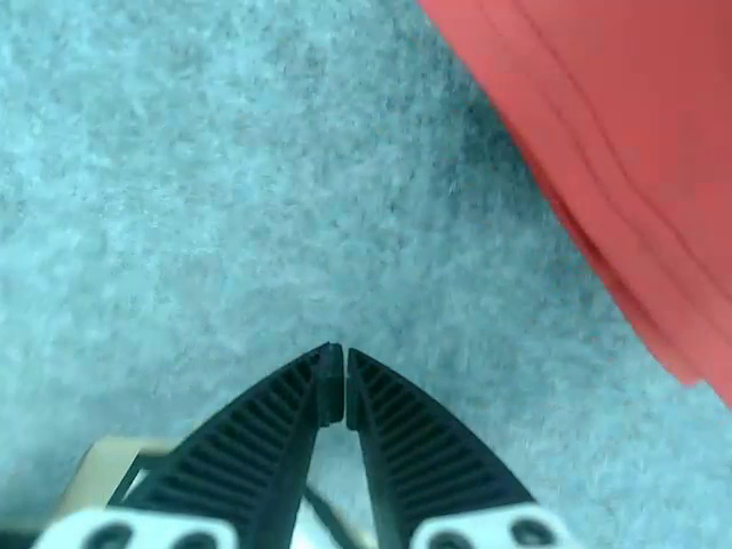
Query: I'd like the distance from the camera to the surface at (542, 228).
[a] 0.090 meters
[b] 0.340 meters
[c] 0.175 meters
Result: c
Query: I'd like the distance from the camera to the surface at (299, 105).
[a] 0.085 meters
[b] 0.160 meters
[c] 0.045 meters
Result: b
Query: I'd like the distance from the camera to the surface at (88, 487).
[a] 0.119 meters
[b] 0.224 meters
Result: b
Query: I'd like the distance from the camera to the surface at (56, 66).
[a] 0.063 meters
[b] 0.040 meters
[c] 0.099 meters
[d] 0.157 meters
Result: d
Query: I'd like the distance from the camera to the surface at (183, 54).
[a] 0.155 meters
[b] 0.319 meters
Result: a
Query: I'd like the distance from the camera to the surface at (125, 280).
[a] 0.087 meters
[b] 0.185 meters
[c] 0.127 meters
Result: b
